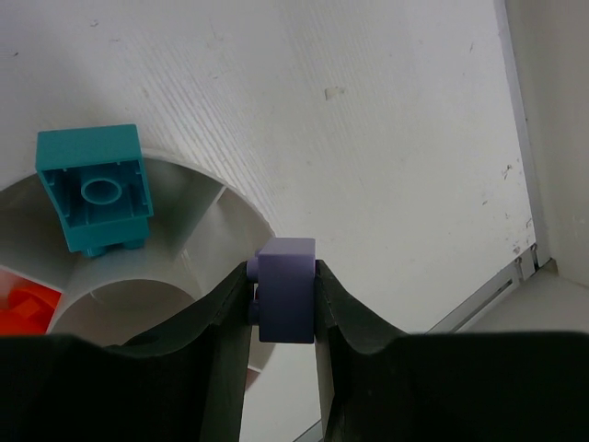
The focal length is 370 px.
In image coordinates, is the end effector's position left of the teal brick seen at <96, 187>?
[A] No
[B] Yes
Answer: [A] No
Which direction, right or left, would a robot push the metal rail seen at <515, 267> to get it to the teal brick seen at <96, 187>?
[A] left
[B] right
Answer: [A] left
quick depth q: does the small purple brick seen at <285, 293> need to go farther from the cam or closer to the cam to get to the metal rail seen at <515, 267>?
[A] farther
[B] closer
Answer: [A] farther
Toward the metal rail seen at <515, 267>, does the teal brick seen at <96, 187> need to move up or down in the image?
[A] up
[B] down
Answer: [B] down
Horizontal direction for moving the metal rail seen at <515, 267> to the small purple brick seen at <285, 293>? (left/right)
[A] right
[B] left
Answer: [B] left
The teal brick seen at <96, 187> is fixed. To meet it, should the metal rail seen at <515, 267> go farther from the camera or closer to the camera? Choose one of those two.
[A] farther
[B] closer
Answer: [B] closer
